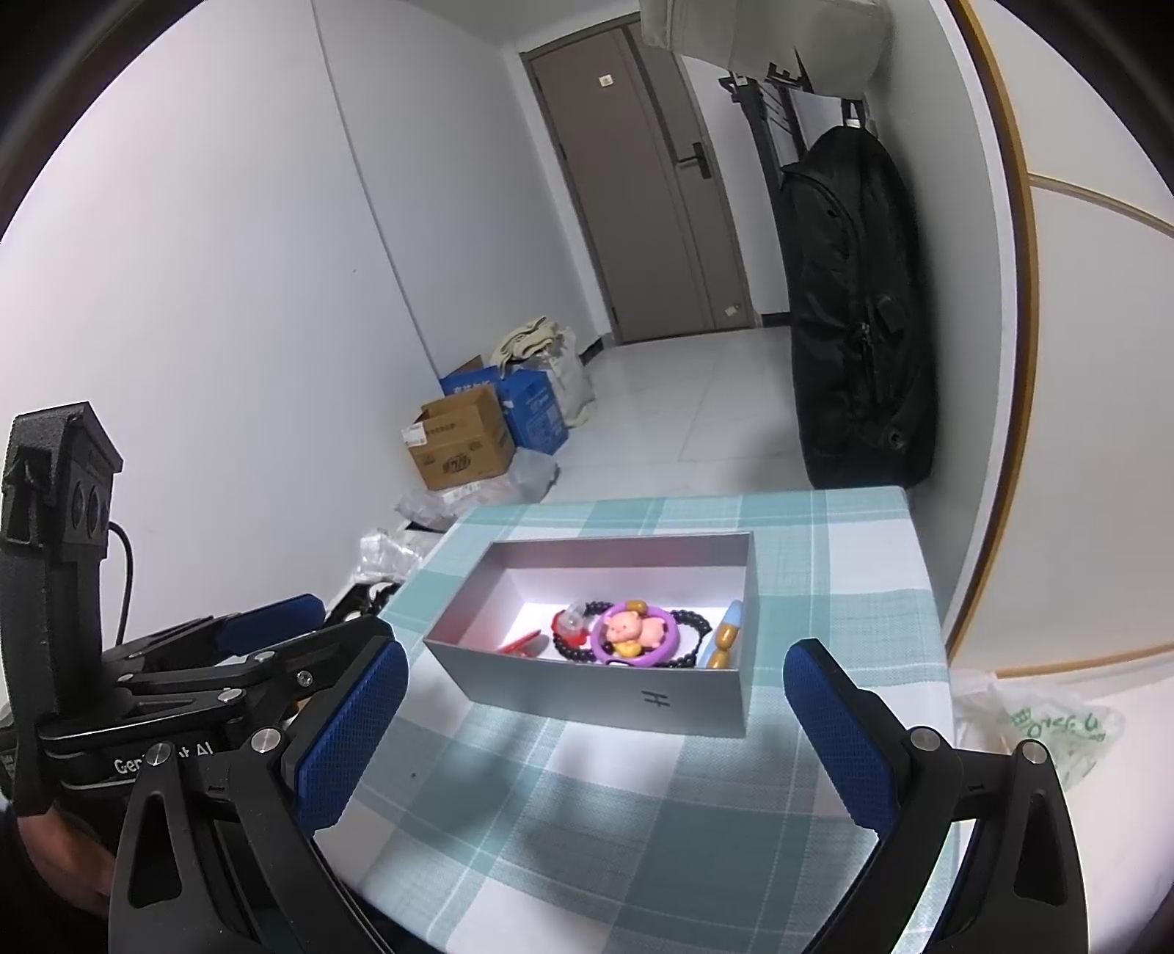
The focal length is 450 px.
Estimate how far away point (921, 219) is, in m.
0.29
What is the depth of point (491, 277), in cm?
166.2
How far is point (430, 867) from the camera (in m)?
0.18
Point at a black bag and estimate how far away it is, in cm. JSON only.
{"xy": [862, 349], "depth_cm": 37.5}
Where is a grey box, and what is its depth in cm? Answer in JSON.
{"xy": [519, 581], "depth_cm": 33.1}
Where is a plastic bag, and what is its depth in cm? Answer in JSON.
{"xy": [532, 472], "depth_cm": 131.4}
